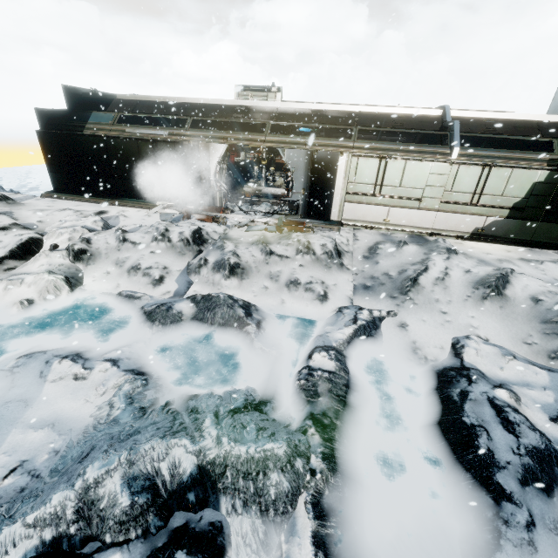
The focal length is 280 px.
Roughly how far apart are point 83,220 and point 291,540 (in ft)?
37.6

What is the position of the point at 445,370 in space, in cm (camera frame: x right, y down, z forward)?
(356, 195, 598)

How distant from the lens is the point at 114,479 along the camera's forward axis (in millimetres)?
3471

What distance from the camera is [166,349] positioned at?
6504 mm

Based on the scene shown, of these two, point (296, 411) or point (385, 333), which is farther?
point (385, 333)

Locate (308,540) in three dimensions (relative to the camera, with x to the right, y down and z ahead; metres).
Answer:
(0.35, 3.12, 3.33)

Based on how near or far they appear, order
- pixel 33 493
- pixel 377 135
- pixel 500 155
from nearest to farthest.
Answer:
pixel 33 493
pixel 500 155
pixel 377 135

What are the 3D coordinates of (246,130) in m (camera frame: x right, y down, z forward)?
(-2.05, -9.33, 17.52)

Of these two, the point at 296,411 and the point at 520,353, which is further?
the point at 520,353

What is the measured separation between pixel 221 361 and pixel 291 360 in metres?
1.59

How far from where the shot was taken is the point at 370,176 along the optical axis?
10945 millimetres

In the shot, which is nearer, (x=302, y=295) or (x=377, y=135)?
(x=302, y=295)

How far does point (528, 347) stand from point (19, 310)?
1262 cm

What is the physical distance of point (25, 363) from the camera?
218 inches

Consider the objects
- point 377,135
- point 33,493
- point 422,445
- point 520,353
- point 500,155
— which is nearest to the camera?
point 33,493

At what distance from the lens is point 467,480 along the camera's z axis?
4.12m

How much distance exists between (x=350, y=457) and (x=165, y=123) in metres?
20.8

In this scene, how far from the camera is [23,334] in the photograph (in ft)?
22.1

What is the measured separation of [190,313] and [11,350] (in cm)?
382

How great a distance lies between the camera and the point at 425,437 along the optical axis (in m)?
4.82

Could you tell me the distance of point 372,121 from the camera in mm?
12125

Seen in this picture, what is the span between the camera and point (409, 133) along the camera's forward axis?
1559cm

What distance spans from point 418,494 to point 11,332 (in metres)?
9.16
